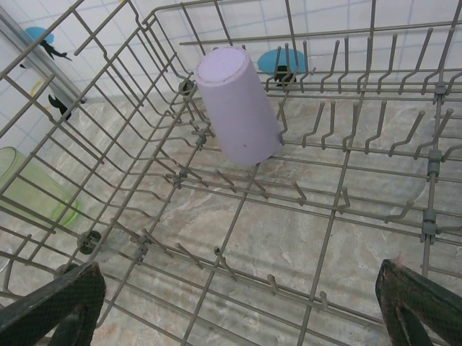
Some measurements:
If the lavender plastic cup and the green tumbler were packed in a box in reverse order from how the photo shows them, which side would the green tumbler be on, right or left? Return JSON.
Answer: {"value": "right"}
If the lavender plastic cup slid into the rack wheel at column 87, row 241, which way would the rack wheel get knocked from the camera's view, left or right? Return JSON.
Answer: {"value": "left"}
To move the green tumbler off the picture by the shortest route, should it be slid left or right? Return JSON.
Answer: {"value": "left"}
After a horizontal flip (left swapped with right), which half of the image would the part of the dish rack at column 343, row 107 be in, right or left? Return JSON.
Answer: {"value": "left"}
